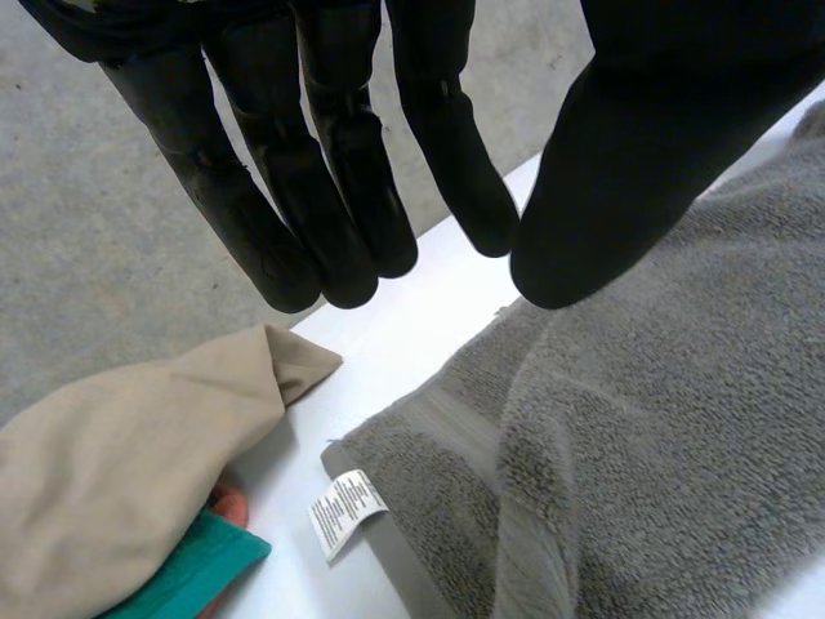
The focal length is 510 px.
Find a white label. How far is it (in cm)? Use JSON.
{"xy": [344, 510], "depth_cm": 29.6}
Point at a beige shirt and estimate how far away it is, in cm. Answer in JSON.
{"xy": [116, 464], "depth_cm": 28.4}
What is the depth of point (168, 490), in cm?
28.7
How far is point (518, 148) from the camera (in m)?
0.803
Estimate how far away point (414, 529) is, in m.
0.264
